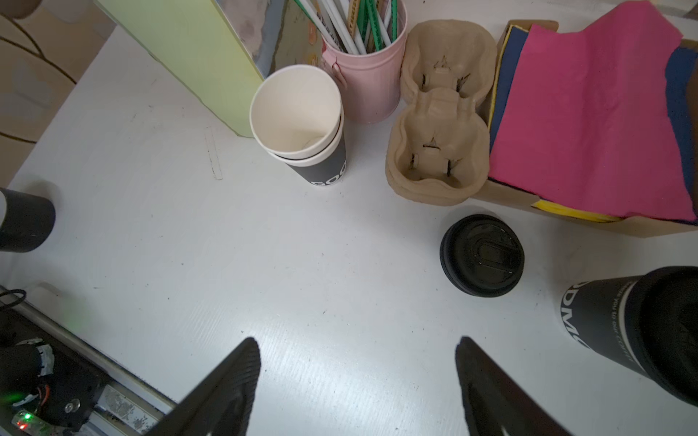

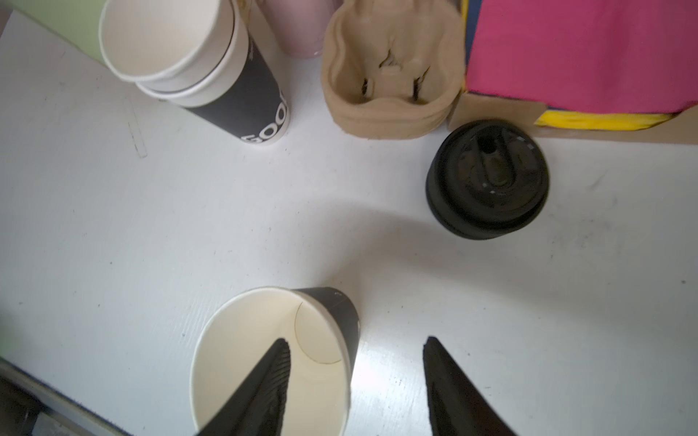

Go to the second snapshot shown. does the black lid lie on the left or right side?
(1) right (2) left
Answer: (1)
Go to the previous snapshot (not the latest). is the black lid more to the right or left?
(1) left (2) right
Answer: (2)
